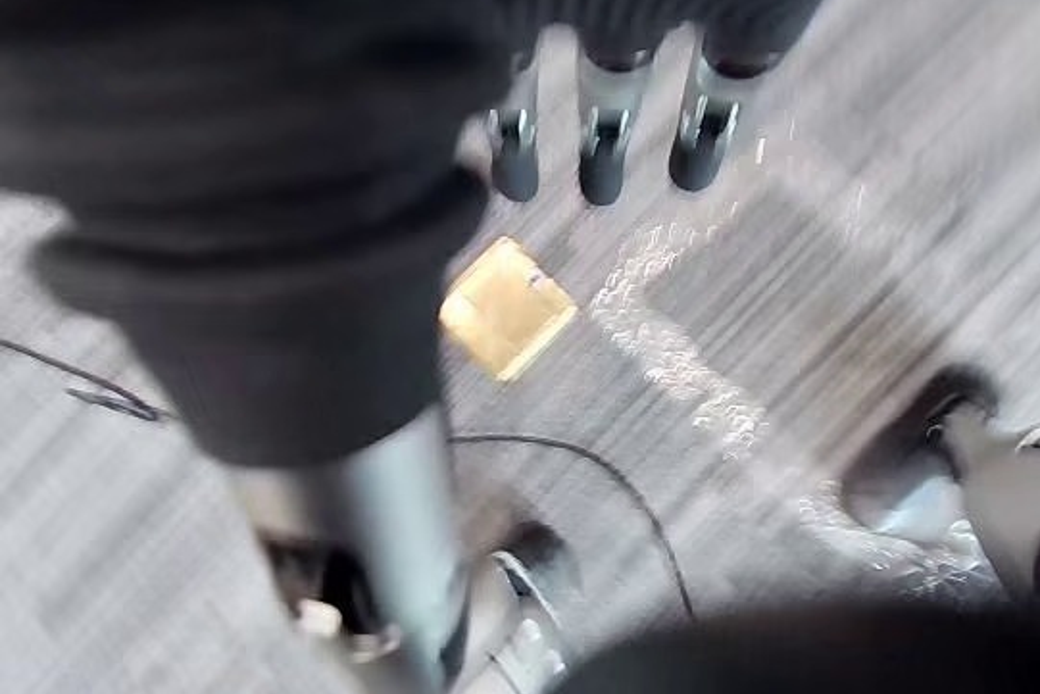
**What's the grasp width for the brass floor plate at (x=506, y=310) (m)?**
0.114 m

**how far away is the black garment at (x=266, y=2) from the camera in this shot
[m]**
0.052 m

